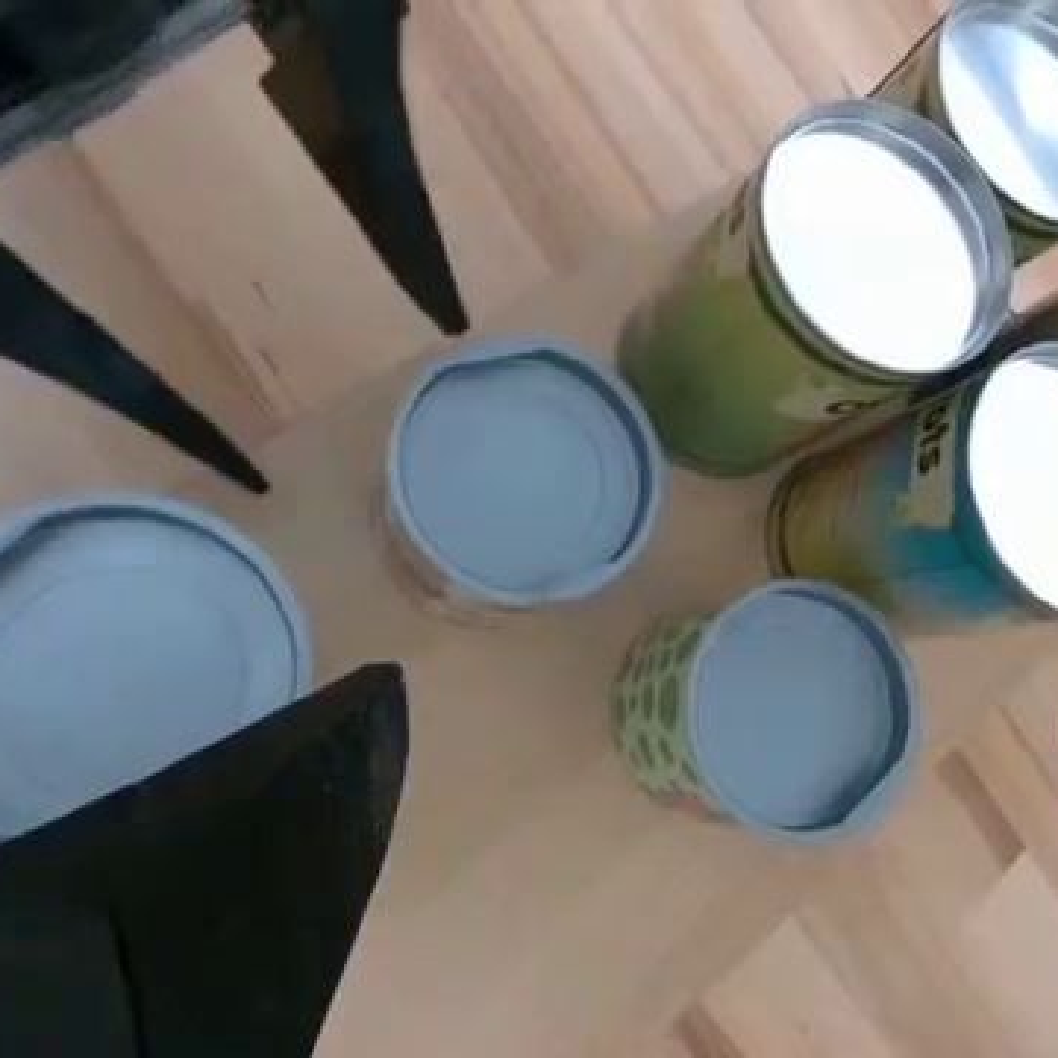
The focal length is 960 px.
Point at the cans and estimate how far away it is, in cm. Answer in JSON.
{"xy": [518, 468], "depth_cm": 21.9}
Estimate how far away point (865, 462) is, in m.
0.254
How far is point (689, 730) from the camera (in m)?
0.220
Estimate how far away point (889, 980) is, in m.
0.336
